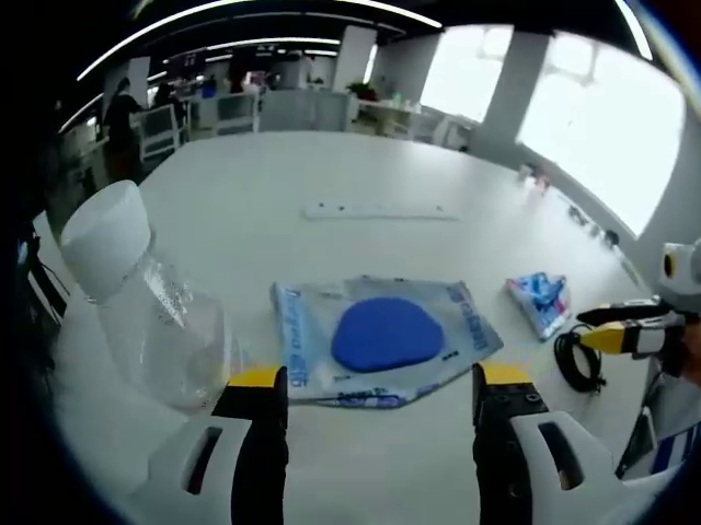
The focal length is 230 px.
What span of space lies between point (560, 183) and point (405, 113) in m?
2.08

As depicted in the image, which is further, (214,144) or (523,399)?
(214,144)

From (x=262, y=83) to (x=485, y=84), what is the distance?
291.6 centimetres

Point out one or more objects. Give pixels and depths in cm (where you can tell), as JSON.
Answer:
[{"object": "black coiled cable", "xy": [577, 356]}, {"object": "blue tissue pack", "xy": [539, 302], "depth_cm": 26.1}, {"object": "clear plastic bottle", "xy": [148, 312]}, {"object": "long white strip", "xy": [378, 209], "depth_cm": 39.2}, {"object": "blue disc", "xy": [383, 334], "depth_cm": 20.9}]

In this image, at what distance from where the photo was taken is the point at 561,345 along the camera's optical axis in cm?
24.3

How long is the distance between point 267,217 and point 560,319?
0.50 metres

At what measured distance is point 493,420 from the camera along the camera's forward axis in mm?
62

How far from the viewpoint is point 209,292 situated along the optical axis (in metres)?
0.21

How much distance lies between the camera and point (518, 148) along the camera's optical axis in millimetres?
2035

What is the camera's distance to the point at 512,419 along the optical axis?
0.06 m

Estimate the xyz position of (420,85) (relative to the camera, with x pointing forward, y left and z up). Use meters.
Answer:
(3.275, -0.870, 3.425)

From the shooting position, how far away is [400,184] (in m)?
0.49

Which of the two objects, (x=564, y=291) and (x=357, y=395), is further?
(x=564, y=291)

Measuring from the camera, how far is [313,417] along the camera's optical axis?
6.05 inches

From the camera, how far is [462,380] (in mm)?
199

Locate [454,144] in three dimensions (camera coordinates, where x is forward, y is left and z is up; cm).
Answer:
(256.8, -104.1, 160.8)

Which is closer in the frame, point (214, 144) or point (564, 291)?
point (564, 291)

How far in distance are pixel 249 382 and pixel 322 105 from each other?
1.20 metres
